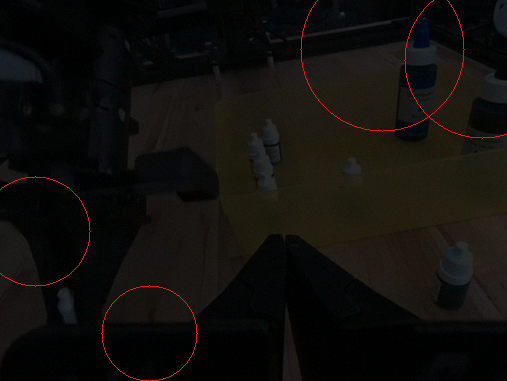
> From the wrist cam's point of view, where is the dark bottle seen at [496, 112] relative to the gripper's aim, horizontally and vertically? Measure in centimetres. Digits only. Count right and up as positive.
+16.8, +1.9
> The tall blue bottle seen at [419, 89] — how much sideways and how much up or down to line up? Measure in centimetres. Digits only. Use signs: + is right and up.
+15.7, +2.6
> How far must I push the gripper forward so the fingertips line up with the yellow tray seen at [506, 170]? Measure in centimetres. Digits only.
13.7
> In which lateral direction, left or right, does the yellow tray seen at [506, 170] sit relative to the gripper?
right
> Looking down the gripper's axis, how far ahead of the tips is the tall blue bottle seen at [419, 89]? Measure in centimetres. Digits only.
26.5
